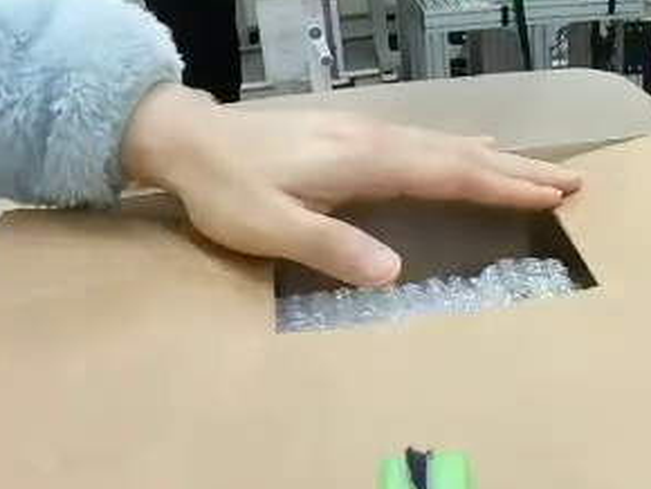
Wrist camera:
Range to the spot at pixel column 14, row 463?
roughly 182 millimeters
At what distance from the camera does the spot at pixel column 591, row 236 appear?
roughly 284 millimeters
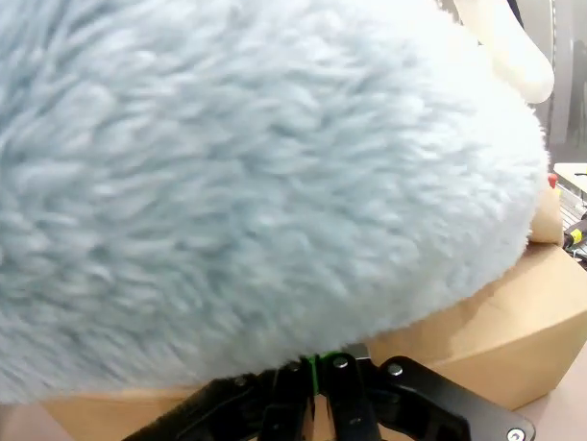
Range to the spot at pixel column 513, row 404?
roughly 186 millimeters
At what distance from the camera does the spot at pixel column 536, row 51 appear?
roughly 479 millimeters
